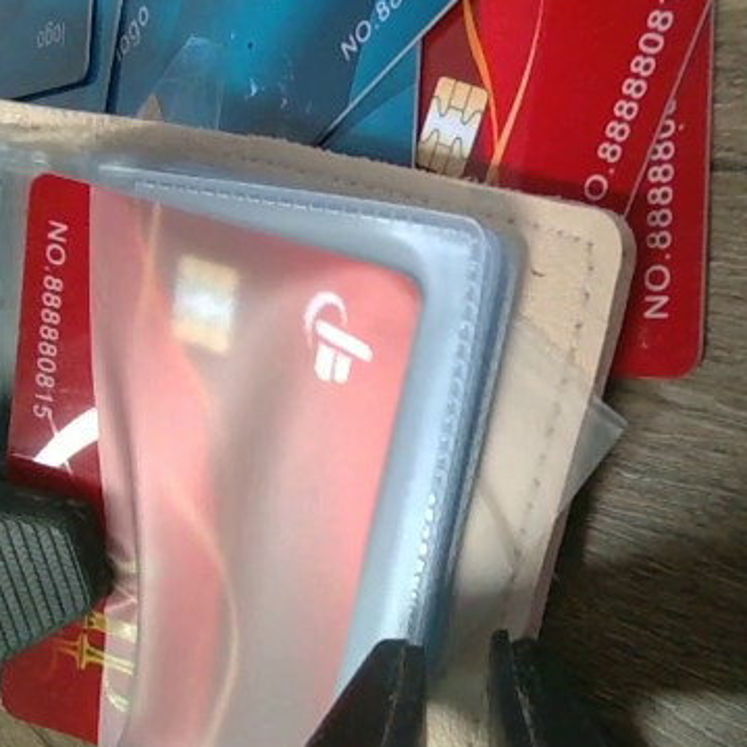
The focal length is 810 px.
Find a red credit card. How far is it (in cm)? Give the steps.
Pixel: (662, 342)
Opposite edges: (656, 377), (691, 54)
Size in pixels = sqrt((691 - 656)**2 + (377 - 54)**2) = 325 px
True size ~ 3.2 cm
Depth = focal length * true size / size in pixels = 810 * 3.2 / 325 = 8.0 cm
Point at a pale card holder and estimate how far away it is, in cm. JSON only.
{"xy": [579, 248], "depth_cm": 8.5}
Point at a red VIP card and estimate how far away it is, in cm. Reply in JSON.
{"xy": [552, 73], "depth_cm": 8.9}
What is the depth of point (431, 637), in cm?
9.7
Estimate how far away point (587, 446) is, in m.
0.088
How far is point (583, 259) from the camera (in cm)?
8.5
